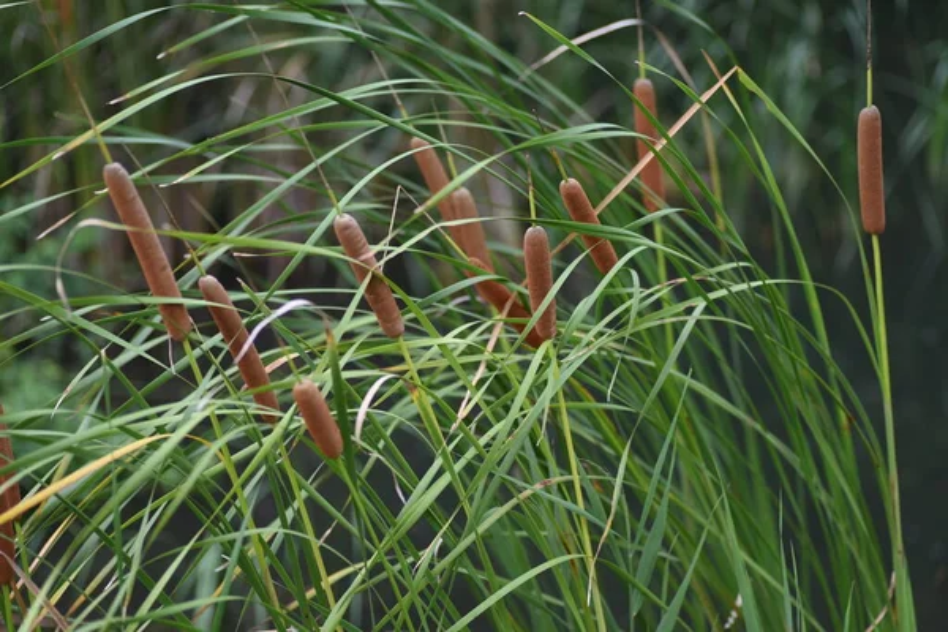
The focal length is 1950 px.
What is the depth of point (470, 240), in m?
1.837
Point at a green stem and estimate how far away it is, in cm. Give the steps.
Location: (891, 457)
Opposite edges: (872, 236), (904, 628)
Size in the image = √((904 − 872)² + (628 − 236)²) = 393 px
Real size ≈ 35.0 cm
Distance from the camera = focal length × real size / size in the image = 1950 × 35.0 / 393 = 173.7 cm
